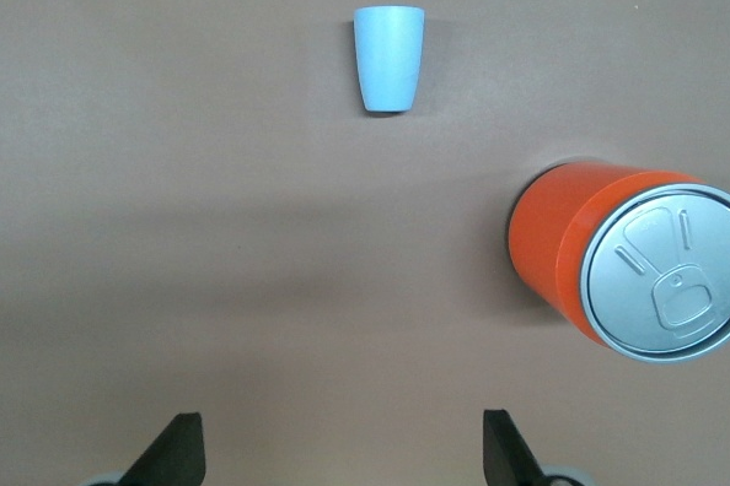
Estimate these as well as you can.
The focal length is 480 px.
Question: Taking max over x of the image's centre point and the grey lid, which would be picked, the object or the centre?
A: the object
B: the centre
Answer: A: the object

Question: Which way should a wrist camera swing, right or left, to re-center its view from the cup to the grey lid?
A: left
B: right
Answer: B: right

